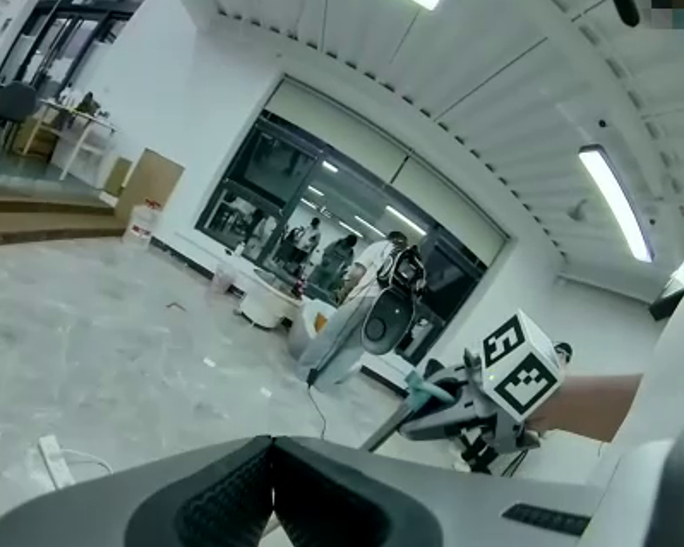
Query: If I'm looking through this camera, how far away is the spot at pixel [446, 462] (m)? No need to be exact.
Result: 2.2 meters
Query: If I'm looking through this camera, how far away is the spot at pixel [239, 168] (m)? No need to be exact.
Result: 2.9 meters
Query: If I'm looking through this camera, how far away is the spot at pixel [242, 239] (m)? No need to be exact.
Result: 3.0 meters
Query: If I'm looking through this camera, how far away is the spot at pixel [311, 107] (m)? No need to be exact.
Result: 2.9 meters
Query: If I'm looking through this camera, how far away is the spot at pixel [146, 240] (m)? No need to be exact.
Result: 2.2 meters
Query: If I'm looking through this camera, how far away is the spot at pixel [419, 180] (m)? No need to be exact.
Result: 3.2 meters
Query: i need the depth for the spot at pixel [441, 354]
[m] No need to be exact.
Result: 3.3 meters
